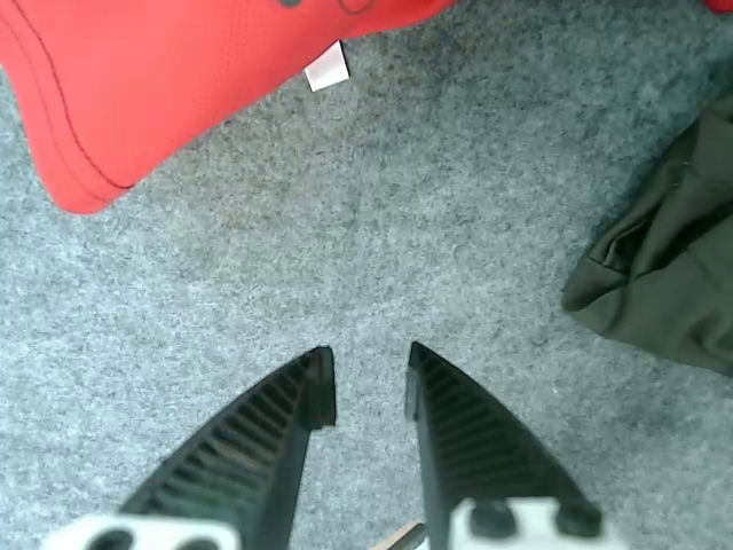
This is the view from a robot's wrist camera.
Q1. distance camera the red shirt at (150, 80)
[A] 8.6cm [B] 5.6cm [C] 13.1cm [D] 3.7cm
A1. C

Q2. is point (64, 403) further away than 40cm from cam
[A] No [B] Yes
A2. A

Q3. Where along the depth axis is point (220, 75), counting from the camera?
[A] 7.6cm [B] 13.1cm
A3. B

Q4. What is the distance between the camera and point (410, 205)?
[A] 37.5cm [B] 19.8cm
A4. B

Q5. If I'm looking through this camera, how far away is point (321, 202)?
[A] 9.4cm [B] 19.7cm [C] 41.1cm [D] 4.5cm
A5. B

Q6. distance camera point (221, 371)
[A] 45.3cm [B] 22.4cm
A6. B

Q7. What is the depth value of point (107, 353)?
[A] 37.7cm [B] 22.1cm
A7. B

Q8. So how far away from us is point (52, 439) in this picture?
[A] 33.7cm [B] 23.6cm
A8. B

